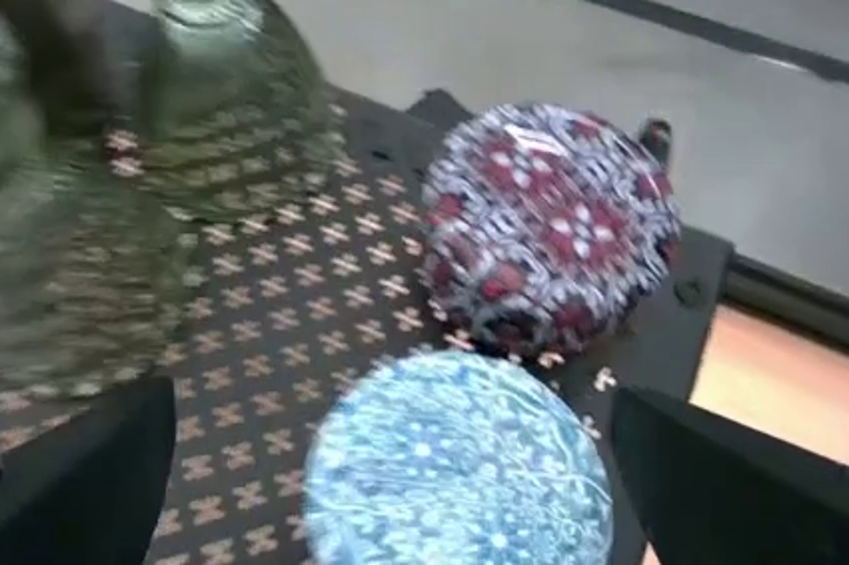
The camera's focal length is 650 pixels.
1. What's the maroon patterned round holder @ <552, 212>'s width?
Around 0.061m.
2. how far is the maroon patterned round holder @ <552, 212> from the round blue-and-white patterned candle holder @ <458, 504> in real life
Around 0.073m.
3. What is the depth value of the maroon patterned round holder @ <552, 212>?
Around 0.157m.
